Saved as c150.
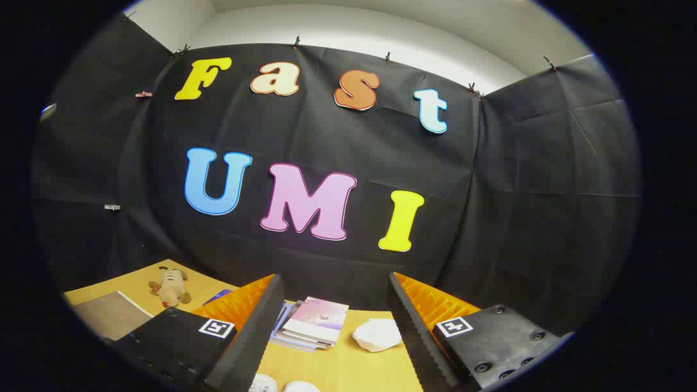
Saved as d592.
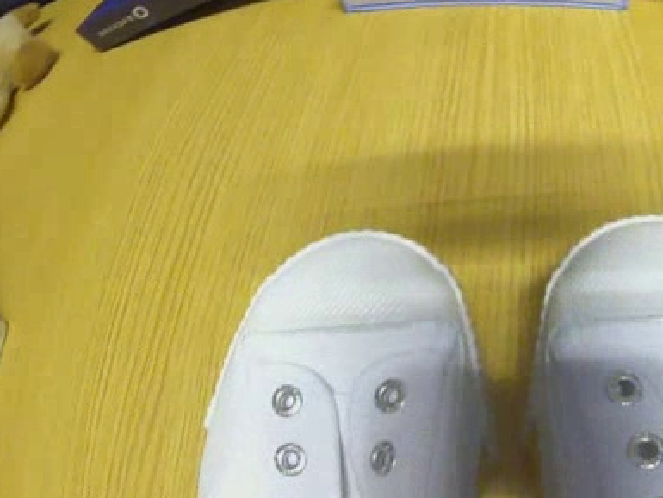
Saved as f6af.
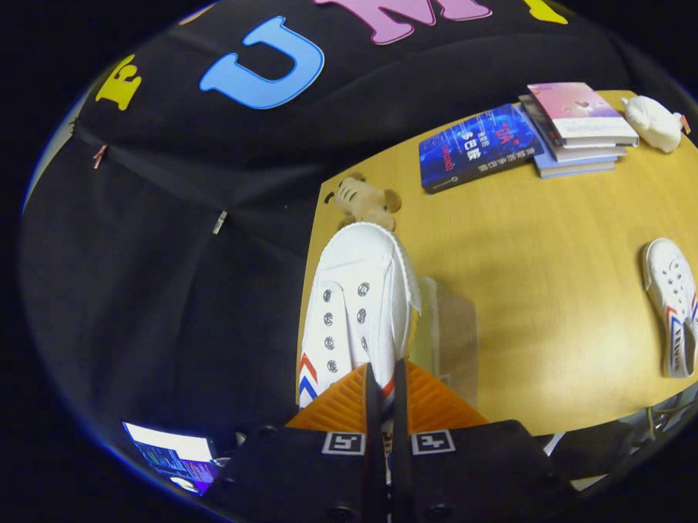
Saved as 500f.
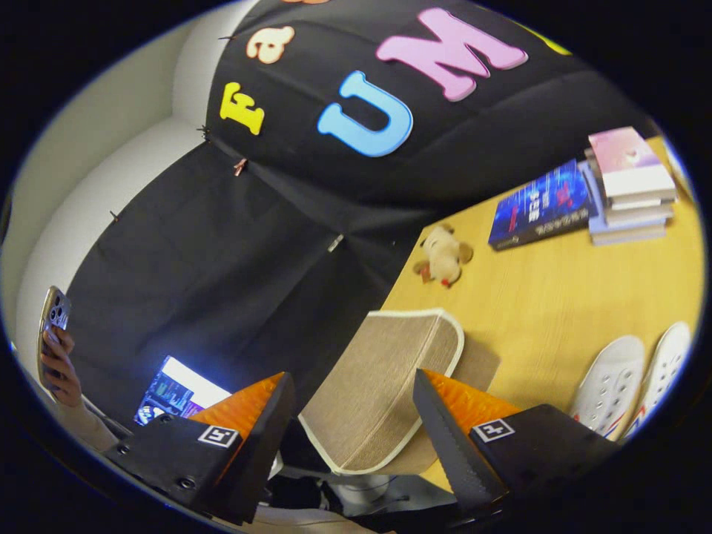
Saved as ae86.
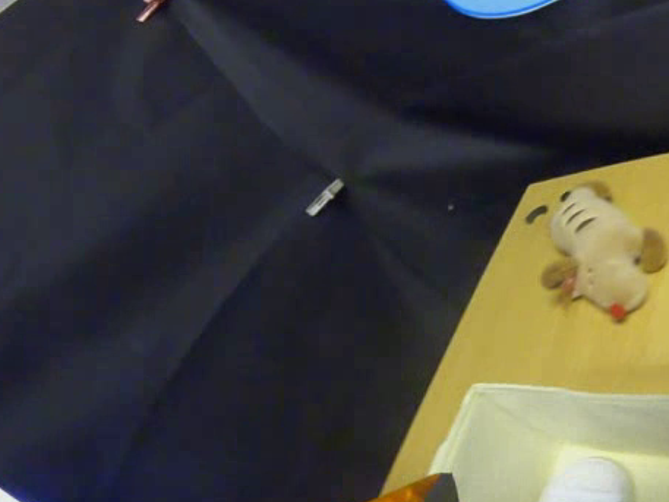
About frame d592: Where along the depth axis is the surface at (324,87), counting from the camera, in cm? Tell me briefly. I'd say 28.9 cm.
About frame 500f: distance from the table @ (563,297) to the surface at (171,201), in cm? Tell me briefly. Just about 171.0 cm.
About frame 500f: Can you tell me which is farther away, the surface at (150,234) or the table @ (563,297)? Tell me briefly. The farther one is the surface at (150,234).
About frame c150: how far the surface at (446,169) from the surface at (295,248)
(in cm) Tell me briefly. 80.4 cm or so.
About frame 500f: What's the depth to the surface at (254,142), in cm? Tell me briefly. Close to 107.6 cm.
